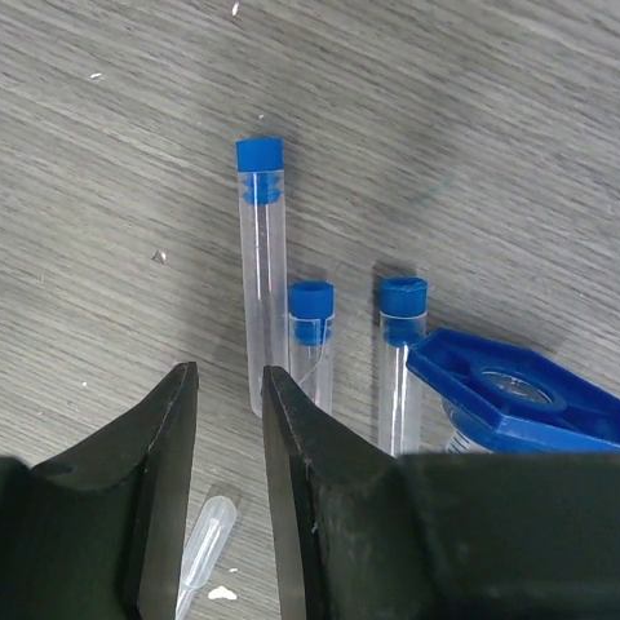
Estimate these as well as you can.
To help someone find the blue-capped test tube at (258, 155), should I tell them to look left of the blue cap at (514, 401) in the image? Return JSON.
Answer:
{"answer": "yes"}
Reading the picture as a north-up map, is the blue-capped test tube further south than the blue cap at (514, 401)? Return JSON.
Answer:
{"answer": "no"}
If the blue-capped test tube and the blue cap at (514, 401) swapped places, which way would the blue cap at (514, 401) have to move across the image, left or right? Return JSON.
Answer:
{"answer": "left"}
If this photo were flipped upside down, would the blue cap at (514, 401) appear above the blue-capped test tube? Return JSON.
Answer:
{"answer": "yes"}
